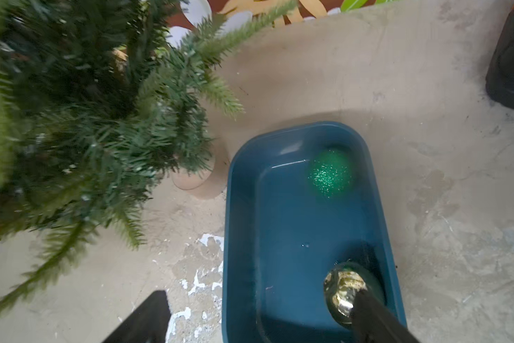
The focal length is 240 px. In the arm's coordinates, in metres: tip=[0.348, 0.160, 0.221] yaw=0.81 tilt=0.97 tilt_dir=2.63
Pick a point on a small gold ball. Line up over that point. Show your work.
Small gold ball: at (342, 290)
Spot straight below the gripper: (322, 300)
Offset right in the picture ≈ 0.025 m
Offset up in the picture ≈ 0.009 m
Picture right, in the arm's axes = (cos(yaw), sin(yaw)) = (cos(0.81), sin(0.81)) = (0.689, 0.724)
Picture up, in the arm's axes = (-sin(yaw), cos(yaw)) = (-0.724, 0.689)
Move = offset right * picture right + offset up * picture up = 0.025 * (0.689, 0.724) + 0.009 * (-0.724, 0.689) = (0.011, 0.024) m
New position = tip + move = (0.348, 0.160) + (0.011, 0.024) = (0.359, 0.184) m
Length of the move = sqrt(0.011^2 + 0.024^2) = 0.026 m
Lined up to begin with (within 0.02 m)? 0.026 >= 0.02, so no
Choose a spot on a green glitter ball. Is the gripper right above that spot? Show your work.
Green glitter ball: at (330, 173)
Spot straight below the gripper: (322, 300)
Offset right in the picture ≈ 0.029 m
Offset up in the picture ≈ 0.124 m
Picture right, in the arm's axes = (cos(yaw), sin(yaw)) = (cos(0.81), sin(0.81)) = (0.689, 0.724)
Picture up, in the arm's axes = (-sin(yaw), cos(yaw)) = (-0.724, 0.689)
Move = offset right * picture right + offset up * picture up = 0.029 * (0.689, 0.724) + 0.124 * (-0.724, 0.689) = (-0.070, 0.106) m
New position = tip + move = (0.348, 0.160) + (-0.070, 0.106) = (0.278, 0.266) m
Length of the move = sqrt((-0.070)^2 + 0.106^2) = 0.127 m
Lined up (within 0.02 m)? 0.127 >= 0.02, so no
